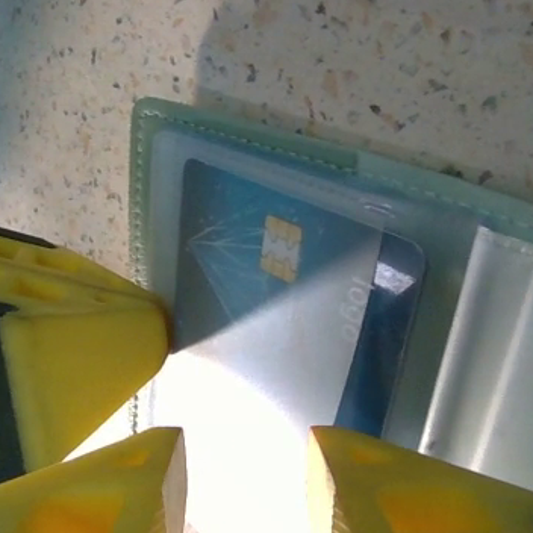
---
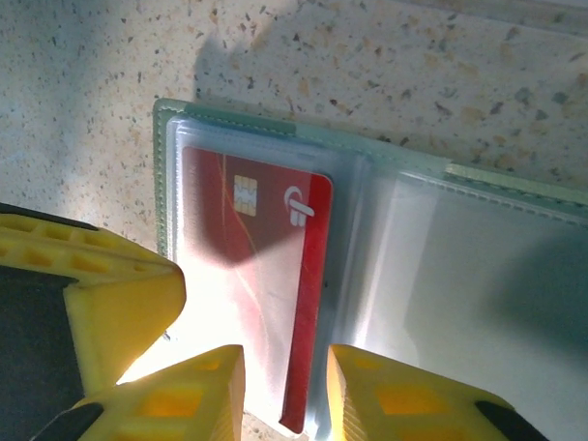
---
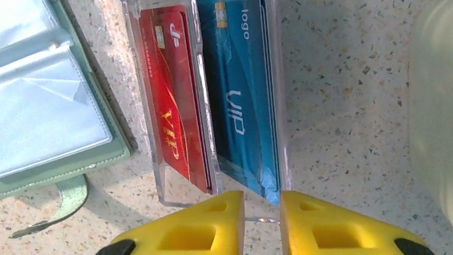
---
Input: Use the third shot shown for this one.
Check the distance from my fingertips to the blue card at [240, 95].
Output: 52mm
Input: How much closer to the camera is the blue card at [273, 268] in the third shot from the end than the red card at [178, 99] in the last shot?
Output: 40mm
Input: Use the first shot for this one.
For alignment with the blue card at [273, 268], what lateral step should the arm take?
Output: 5mm to the right
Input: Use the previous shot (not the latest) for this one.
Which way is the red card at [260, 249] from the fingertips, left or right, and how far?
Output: 7mm to the left
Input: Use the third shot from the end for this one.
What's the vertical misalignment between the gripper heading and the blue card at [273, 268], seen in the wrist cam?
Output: 19mm up
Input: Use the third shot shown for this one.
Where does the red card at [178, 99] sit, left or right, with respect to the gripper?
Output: Left
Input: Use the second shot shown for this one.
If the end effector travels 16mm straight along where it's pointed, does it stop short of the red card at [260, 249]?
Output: Yep
